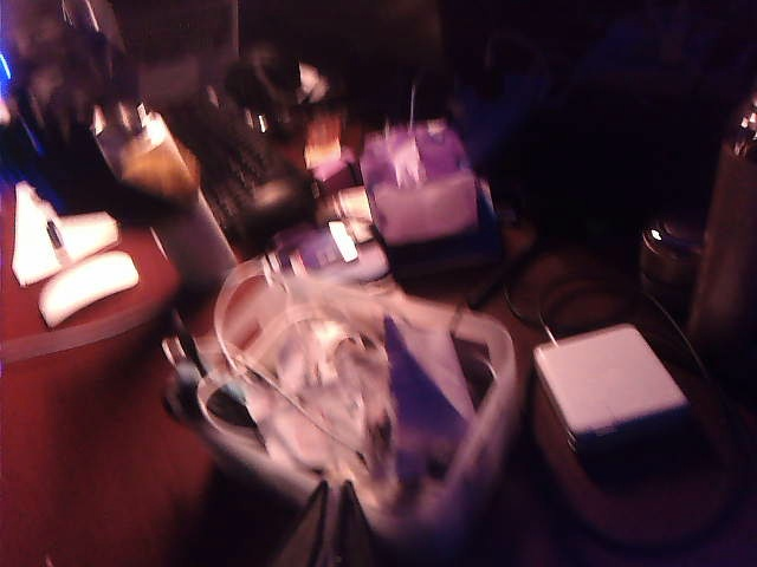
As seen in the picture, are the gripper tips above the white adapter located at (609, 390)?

no

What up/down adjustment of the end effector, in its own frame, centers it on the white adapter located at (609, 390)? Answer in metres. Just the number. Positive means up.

-0.177

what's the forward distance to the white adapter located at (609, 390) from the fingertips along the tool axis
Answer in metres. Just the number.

0.220

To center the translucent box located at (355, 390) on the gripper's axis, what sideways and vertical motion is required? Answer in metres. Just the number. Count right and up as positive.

(-0.016, -0.170)

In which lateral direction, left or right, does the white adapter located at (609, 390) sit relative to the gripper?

right

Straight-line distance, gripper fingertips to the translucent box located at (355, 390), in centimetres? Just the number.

26.9

